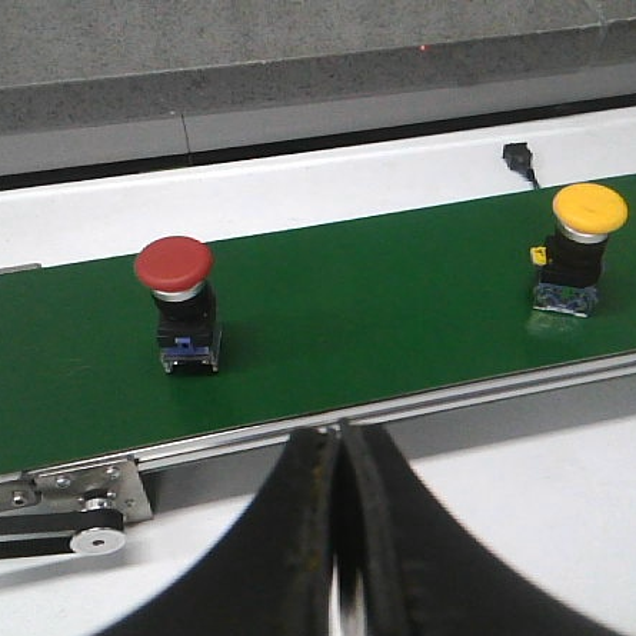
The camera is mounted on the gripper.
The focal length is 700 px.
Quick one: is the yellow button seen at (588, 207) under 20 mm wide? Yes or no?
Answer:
No.
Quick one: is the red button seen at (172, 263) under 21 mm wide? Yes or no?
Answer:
No.
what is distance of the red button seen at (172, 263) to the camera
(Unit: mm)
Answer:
About 333 mm.
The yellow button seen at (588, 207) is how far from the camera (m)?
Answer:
About 0.37 m.
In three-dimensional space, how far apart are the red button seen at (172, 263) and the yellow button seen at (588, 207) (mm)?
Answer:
About 217 mm.
